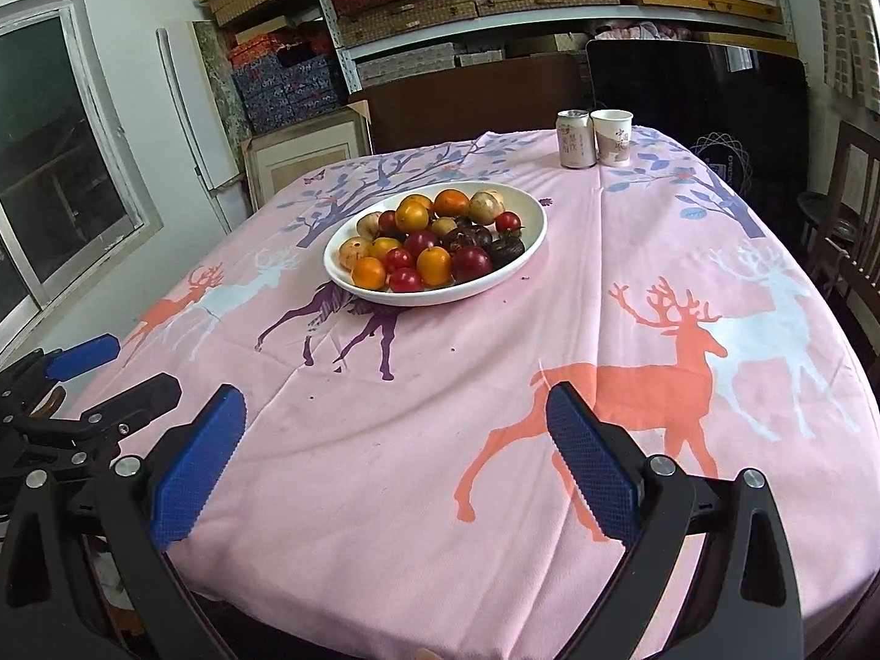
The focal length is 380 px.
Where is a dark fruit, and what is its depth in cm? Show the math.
Position in the image: (471, 263)
Edge pixels: (452, 269), (489, 256)
Size in the image = √((489 − 452)² + (269 − 256)²) = 39 px
Physical size ≈ 3.8 cm
Depth = focal length × physical size ÷ size in the image = 380 × 3.8 ÷ 39 = 37.0 cm
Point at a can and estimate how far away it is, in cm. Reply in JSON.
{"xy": [577, 138], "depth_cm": 52.5}
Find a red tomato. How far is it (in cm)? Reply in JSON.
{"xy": [400, 257], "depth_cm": 38.3}
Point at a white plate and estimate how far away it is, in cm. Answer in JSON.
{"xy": [518, 201], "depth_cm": 44.4}
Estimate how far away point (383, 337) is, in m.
0.35
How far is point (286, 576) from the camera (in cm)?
16.7
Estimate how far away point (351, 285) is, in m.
0.40
